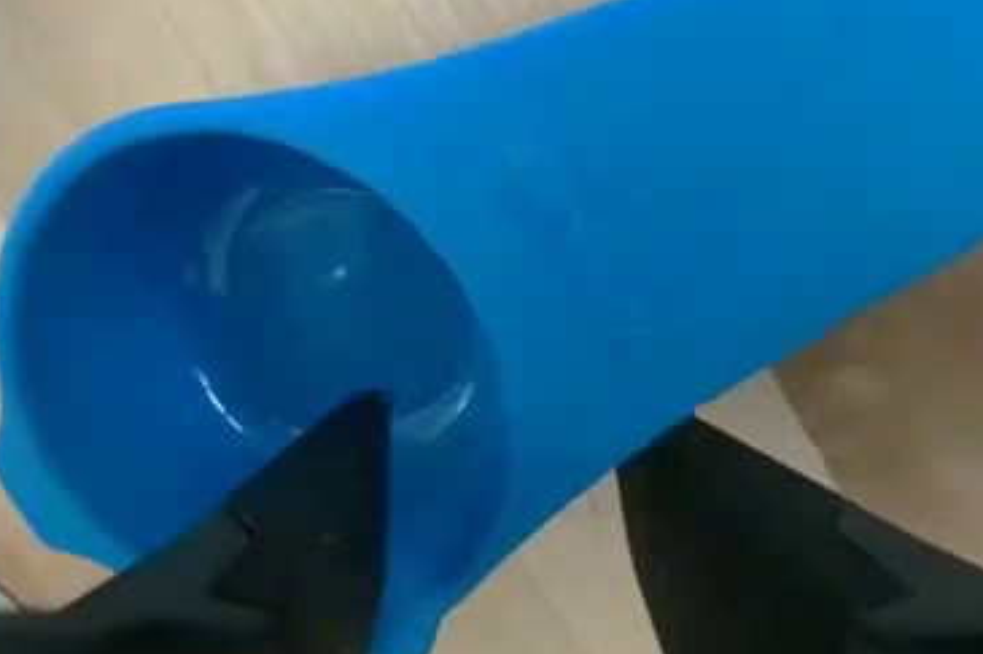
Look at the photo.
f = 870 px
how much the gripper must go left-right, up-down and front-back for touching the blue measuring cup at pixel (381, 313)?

1.8 centimeters left, 0.8 centimeters up and 1.7 centimeters forward to get there.

